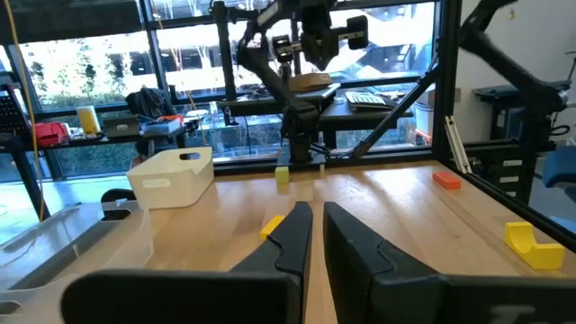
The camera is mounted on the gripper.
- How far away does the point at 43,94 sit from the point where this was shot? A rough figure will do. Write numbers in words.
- three hundred twenty centimetres
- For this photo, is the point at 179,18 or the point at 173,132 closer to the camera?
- the point at 173,132
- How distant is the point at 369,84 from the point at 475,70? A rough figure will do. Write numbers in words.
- one hundred centimetres
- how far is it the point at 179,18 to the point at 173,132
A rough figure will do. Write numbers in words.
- one hundred sixty-three centimetres
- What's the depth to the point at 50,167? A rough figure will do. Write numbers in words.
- three hundred fifty centimetres
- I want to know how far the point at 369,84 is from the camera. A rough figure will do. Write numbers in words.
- three hundred fifteen centimetres
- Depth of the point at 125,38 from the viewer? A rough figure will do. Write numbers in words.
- three hundred seven centimetres
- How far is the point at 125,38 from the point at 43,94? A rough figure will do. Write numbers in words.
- one hundred fourteen centimetres
